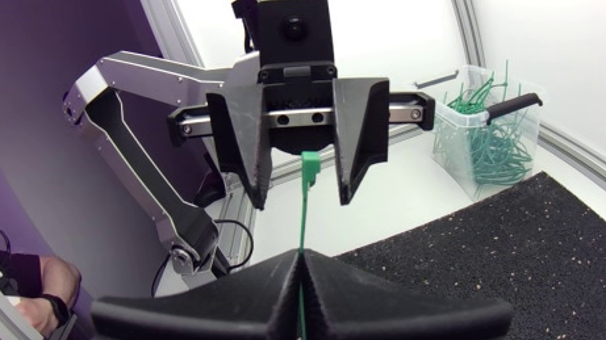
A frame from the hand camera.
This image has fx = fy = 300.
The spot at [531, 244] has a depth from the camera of 12.7 in.
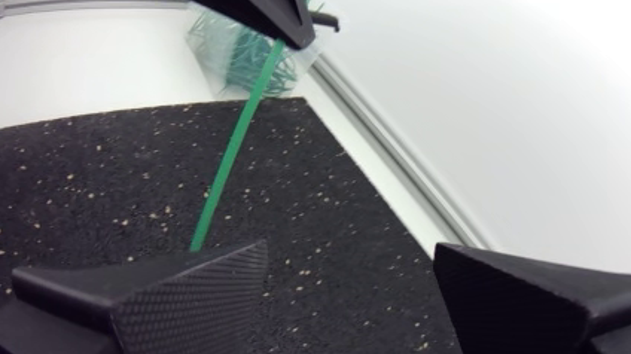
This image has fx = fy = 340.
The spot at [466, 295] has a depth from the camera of 3.2 in.
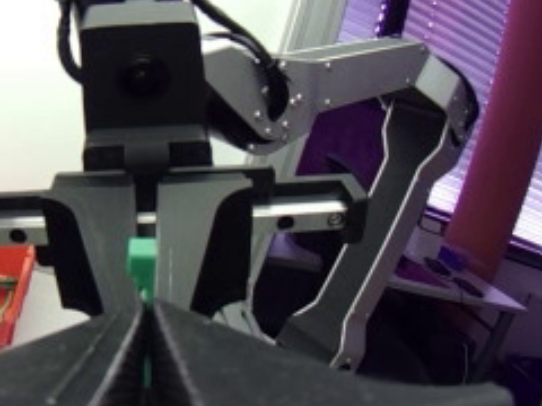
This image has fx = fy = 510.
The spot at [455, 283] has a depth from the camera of 69.3 in.
